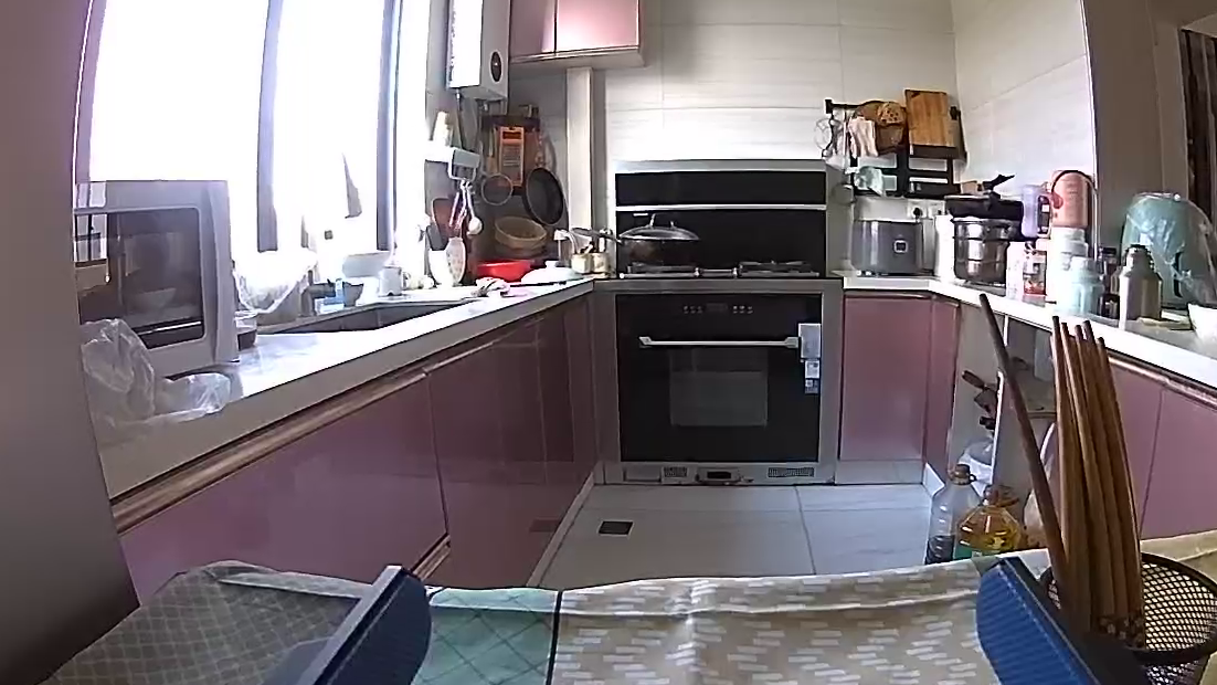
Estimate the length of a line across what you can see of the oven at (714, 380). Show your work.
Physical span ≈ 87.9 cm
Opposite edges: (600, 380), (838, 380)
Apparent span = 838 - 600 = 238 px
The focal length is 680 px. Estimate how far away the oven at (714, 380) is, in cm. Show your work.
Depth = focal length * physical span / apparent span = 680 * 87.9 / 238 = 251.1 cm
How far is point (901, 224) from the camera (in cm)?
254.5
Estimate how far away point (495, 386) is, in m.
1.48
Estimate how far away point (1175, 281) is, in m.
1.44
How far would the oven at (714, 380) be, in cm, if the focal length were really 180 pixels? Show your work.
Depth = focal length * physical span / apparent span = 180 * 87.9 / 238 = 66.5 cm
